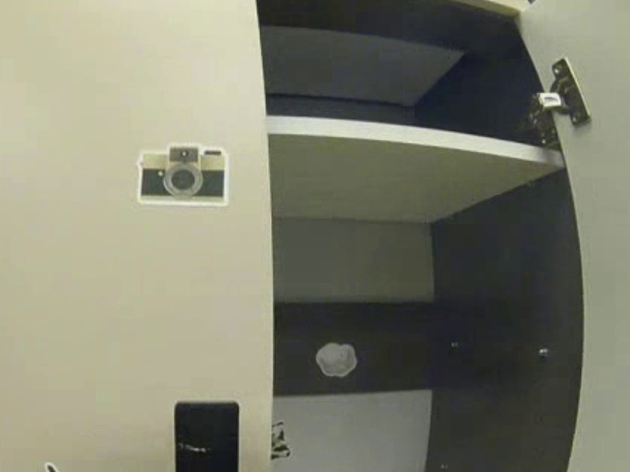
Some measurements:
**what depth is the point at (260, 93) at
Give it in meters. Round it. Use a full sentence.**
Seen from the camera, the point at (260, 93) lies at a depth of 0.27 m.

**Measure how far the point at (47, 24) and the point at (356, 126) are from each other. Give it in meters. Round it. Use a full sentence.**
The actual distance between the point at (47, 24) and the point at (356, 126) is close to 0.23 m.

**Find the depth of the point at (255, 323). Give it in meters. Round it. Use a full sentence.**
Looking through the camera, the point at (255, 323) is about 0.24 m away.

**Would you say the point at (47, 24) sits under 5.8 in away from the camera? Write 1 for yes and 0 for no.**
0

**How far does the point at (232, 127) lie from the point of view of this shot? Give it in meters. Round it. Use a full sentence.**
The camera sees the point at (232, 127) at a depth of 0.26 m.

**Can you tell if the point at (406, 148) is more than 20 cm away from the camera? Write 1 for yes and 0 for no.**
1

